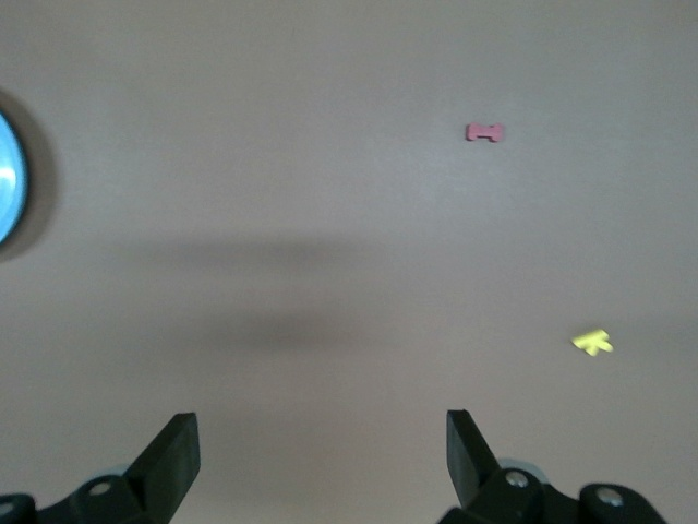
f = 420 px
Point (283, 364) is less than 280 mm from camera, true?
no

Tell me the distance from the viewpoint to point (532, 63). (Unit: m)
Close to 0.400 m.

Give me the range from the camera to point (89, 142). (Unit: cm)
That's 43.0 cm.

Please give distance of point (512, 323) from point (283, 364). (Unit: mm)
Roughly 242 mm.

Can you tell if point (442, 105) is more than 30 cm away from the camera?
yes

